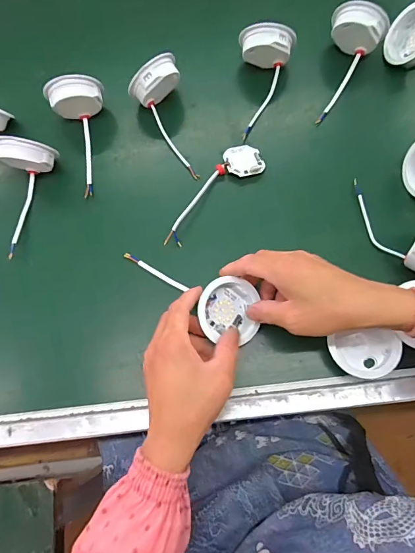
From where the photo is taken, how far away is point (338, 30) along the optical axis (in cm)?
47.3

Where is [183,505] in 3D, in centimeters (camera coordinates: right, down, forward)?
(-2.0, 19.5, 31.6)

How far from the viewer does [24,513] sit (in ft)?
1.290

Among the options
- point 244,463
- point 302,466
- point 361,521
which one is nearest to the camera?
point 361,521

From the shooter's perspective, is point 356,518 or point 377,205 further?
point 377,205

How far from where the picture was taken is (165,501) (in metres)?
0.294

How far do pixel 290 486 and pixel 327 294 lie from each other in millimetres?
239

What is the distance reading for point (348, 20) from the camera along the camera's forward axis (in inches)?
18.30

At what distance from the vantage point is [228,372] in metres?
0.335

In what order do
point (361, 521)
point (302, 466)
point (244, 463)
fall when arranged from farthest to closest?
point (244, 463) → point (302, 466) → point (361, 521)

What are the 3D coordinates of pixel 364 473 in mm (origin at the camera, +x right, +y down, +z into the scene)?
(181, 227, 428)

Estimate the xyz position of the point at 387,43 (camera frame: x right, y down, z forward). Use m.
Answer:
(0.242, -0.314, 0.500)

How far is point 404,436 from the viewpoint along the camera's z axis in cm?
103.2

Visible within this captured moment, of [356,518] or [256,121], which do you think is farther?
[256,121]

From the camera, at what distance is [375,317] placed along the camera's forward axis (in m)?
0.303

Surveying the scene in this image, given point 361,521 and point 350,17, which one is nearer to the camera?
point 361,521

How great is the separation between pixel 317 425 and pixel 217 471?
0.145 m

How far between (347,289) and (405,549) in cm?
17.9

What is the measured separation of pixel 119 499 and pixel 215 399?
0.357 feet

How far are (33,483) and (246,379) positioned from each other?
25.9 cm

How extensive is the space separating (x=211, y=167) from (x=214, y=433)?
1.228ft

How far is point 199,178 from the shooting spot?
1.542 feet

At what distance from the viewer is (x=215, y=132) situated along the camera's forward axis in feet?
1.595
